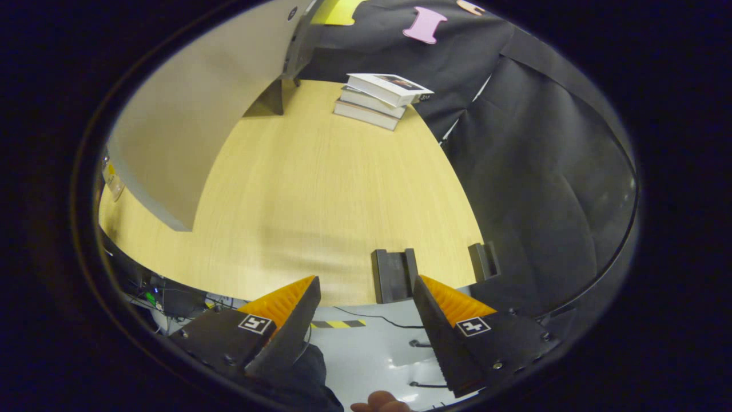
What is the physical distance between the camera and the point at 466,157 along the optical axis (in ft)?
2.857

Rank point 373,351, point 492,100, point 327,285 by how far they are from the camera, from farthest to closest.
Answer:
1. point 373,351
2. point 492,100
3. point 327,285

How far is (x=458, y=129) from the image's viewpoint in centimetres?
86.6

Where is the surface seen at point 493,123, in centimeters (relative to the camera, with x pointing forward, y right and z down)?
(65.0, 60.7, -47.5)

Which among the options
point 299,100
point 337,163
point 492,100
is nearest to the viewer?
point 337,163

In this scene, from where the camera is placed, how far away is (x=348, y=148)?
0.352m

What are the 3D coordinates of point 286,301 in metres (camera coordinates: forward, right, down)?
(0.098, -0.053, 0.067)

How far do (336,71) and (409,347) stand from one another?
5.751ft

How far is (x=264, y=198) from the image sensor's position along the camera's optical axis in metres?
0.247

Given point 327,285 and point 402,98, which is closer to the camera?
point 327,285

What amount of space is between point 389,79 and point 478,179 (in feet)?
2.311

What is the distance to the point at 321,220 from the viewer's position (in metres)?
0.257

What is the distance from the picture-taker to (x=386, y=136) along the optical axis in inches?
16.27

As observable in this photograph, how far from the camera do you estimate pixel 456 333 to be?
6.4cm

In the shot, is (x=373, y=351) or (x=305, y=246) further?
(x=373, y=351)

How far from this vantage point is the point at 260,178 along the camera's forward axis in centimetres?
26.2

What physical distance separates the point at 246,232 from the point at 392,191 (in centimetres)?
24.7

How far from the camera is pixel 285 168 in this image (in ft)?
0.936

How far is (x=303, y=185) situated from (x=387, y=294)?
218mm

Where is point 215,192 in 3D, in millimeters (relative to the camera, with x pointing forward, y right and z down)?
(223, -247, -33)

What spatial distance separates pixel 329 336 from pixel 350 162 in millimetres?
1046

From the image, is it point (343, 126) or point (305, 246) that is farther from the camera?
point (343, 126)

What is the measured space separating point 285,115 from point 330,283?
1.394ft
